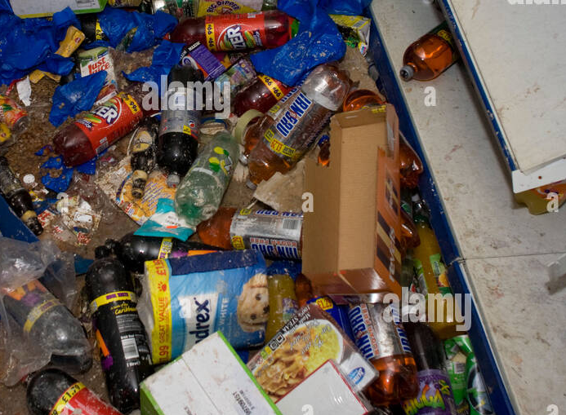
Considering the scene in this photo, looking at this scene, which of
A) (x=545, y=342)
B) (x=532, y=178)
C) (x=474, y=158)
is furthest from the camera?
(x=474, y=158)

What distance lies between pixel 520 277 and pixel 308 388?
33.1 inches

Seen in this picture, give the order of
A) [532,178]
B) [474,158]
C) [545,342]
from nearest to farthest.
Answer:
[532,178] → [545,342] → [474,158]

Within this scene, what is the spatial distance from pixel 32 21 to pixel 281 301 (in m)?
1.97

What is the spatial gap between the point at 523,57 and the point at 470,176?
67 centimetres

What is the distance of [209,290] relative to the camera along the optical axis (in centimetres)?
212

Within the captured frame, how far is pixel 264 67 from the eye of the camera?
2963mm

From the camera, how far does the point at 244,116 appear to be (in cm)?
286

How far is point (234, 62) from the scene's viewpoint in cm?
311

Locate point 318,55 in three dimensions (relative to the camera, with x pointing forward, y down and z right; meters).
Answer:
(2.89, -0.71, 0.17)

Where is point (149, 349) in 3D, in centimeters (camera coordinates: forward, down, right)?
(223, 51, -48)

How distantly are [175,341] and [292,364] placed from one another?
0.42 metres

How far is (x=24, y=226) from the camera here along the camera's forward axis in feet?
7.76

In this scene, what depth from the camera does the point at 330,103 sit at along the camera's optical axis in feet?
8.85

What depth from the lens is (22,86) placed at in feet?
9.76

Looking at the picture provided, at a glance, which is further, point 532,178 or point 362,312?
point 362,312

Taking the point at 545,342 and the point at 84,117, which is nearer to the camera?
the point at 545,342

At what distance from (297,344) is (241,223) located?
1.95ft

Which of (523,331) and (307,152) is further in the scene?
(307,152)

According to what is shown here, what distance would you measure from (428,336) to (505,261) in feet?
1.21

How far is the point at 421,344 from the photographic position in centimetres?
229

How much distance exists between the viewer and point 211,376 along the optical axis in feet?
6.00

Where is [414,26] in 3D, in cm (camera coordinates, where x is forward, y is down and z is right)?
(298, -86, 62)
